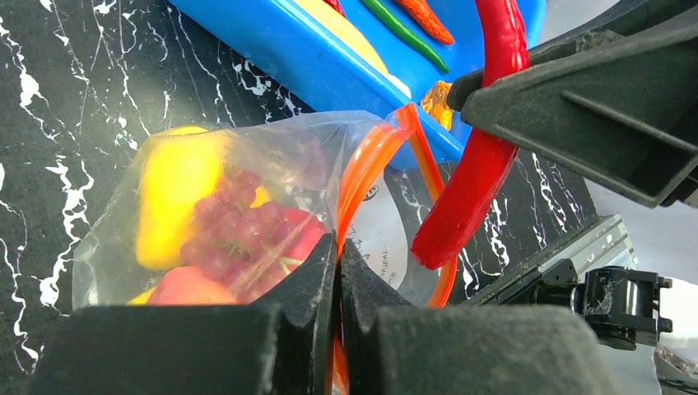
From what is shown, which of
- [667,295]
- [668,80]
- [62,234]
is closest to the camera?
[668,80]

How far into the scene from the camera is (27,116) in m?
0.28

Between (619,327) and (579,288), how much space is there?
2.77 inches

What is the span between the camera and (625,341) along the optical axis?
38.9 centimetres

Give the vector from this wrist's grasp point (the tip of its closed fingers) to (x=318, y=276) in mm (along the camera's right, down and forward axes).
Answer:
(-5, 2, -49)

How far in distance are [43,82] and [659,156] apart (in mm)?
402

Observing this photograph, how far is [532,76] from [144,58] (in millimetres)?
333

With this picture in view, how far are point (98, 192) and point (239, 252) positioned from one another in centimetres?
14.2

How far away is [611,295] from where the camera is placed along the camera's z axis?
39.4 cm

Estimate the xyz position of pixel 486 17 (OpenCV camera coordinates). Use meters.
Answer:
(0.056, -0.072, 0.138)

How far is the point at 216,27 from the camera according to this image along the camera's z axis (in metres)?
0.34

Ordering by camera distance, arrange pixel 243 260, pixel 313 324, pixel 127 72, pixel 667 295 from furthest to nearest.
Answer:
pixel 667 295
pixel 127 72
pixel 243 260
pixel 313 324

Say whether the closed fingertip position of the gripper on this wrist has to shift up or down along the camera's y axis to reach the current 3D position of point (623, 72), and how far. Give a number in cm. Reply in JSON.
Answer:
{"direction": "up", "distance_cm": 6.4}

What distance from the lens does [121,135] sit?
306 millimetres

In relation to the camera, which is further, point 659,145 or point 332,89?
point 332,89

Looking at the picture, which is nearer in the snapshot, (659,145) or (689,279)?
(659,145)

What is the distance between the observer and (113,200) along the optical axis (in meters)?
0.29

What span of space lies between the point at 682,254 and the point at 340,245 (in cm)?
73.0

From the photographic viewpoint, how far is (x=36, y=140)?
0.908 ft

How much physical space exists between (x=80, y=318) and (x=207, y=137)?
289 millimetres

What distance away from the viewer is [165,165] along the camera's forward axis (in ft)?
0.89

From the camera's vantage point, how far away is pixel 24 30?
0.944 ft

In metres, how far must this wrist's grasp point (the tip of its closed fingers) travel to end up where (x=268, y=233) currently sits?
0.11

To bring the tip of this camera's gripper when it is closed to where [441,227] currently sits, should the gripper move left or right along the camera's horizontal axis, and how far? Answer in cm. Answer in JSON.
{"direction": "right", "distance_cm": 5.2}

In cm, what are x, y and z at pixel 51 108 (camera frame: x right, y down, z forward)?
(-23.7, -7.6, 28.6)

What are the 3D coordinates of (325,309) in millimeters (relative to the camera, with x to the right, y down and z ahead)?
(-4, 27, 89)

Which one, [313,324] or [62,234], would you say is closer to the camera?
[313,324]
